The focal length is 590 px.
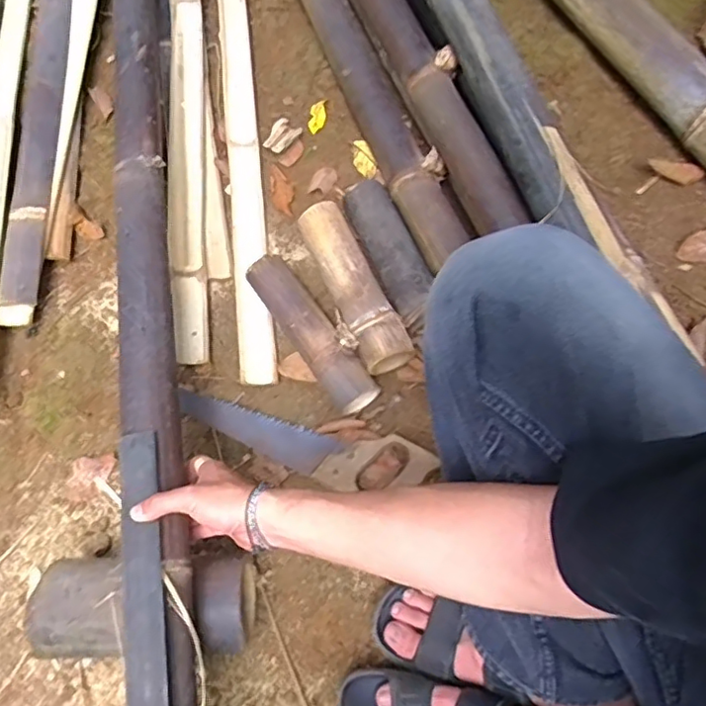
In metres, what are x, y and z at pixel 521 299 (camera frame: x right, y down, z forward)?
(0.108, -0.035, 0.388)

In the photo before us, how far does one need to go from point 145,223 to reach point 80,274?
0.191 m

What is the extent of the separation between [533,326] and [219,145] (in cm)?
70.3

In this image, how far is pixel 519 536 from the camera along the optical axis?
400 mm

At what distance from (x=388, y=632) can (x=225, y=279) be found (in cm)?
49.7

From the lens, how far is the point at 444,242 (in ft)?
2.624

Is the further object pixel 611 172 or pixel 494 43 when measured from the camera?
pixel 611 172

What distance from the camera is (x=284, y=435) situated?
73.8 cm

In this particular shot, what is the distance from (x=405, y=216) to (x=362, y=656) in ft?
1.846

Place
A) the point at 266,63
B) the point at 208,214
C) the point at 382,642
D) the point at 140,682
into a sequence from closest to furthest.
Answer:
the point at 140,682 → the point at 382,642 → the point at 208,214 → the point at 266,63

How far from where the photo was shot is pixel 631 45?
2.961 ft

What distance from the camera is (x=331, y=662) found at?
656 millimetres

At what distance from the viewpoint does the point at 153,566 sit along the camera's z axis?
52.2 cm

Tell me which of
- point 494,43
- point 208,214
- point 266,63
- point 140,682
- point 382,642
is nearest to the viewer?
point 140,682

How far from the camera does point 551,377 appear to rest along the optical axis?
390 millimetres

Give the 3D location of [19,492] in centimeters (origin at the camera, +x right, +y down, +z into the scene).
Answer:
(-41.7, 17.5, 71.5)

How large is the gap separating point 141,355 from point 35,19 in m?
0.732

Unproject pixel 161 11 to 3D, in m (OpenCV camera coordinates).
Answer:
(-0.333, -0.595, 0.987)

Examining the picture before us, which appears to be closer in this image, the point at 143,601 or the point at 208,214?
the point at 143,601

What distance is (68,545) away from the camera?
695mm

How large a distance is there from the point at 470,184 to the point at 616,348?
1.485 ft

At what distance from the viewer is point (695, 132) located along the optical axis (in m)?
0.830

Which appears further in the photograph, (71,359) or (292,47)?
(292,47)
